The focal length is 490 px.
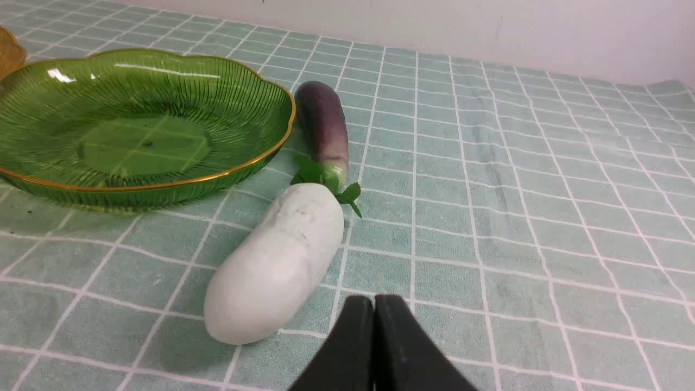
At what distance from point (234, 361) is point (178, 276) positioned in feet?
0.240

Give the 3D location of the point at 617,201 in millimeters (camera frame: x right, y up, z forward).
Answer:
(233, 2, 444)

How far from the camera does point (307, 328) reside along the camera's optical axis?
0.937 ft

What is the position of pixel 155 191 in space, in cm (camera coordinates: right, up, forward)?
(-13.0, 0.8, 31.6)

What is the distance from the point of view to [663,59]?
27.25 inches

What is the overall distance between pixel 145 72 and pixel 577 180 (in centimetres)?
42.4

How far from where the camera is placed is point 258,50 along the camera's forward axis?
2.135 ft

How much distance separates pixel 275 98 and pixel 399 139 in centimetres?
12.8

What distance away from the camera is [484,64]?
71.4cm

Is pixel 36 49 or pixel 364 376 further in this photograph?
pixel 36 49

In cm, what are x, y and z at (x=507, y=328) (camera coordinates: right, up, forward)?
(9.2, -7.6, 30.4)

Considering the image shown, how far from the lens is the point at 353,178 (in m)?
0.425

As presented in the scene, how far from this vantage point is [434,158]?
47.1cm

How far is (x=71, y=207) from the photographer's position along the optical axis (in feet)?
1.125

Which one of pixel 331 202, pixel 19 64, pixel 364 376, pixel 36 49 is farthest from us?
pixel 36 49

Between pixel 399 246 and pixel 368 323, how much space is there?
10.18 inches

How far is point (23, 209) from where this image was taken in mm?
336

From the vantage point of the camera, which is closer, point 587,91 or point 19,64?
point 19,64

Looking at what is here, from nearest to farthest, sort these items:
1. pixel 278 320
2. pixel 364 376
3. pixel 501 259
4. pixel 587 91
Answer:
pixel 364 376, pixel 278 320, pixel 501 259, pixel 587 91

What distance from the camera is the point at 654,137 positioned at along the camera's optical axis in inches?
22.53

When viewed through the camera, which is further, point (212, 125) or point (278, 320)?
point (212, 125)

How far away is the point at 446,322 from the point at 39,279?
241 millimetres

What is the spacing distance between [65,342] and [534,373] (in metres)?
0.254
